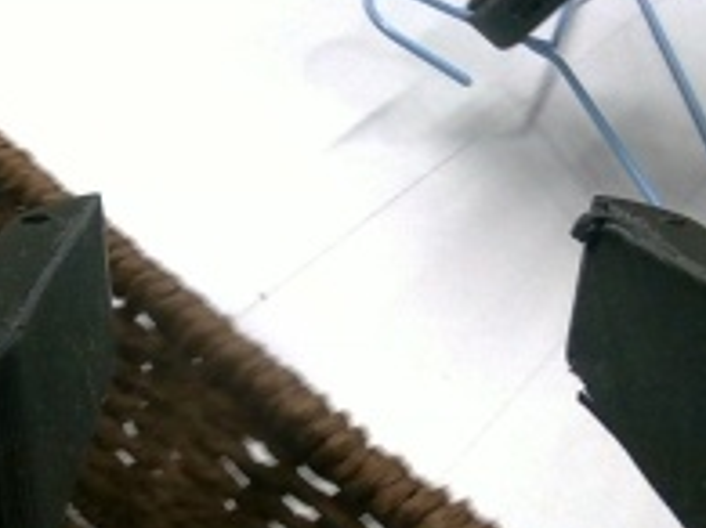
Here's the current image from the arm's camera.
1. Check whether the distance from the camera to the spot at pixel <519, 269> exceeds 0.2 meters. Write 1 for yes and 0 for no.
1
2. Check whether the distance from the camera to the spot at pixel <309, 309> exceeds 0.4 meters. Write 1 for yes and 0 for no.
0
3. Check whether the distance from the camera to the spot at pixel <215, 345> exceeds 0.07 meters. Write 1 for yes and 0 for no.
1
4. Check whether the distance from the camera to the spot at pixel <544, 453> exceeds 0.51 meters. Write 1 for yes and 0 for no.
0
